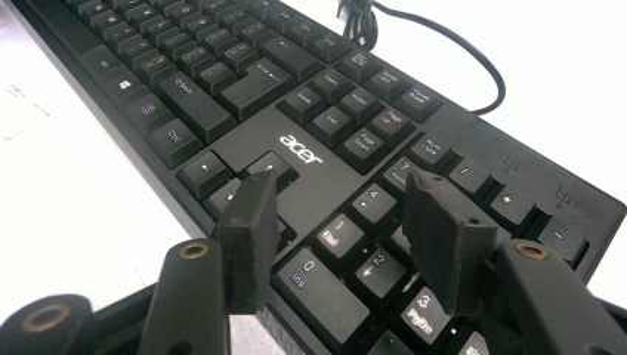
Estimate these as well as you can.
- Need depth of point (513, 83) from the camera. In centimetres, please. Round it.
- It's roughly 20 centimetres from the lens.
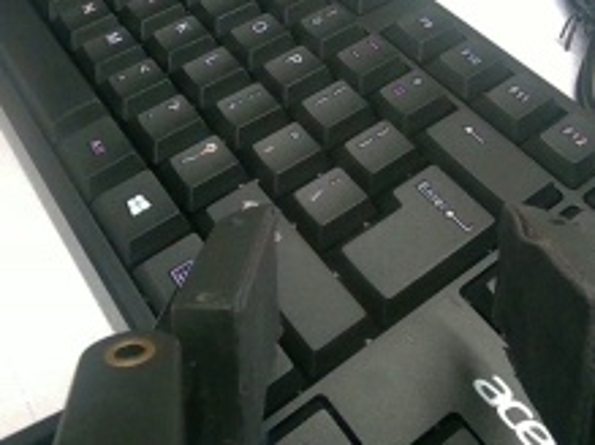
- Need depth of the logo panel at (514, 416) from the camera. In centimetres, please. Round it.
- It's roughly 11 centimetres from the lens.
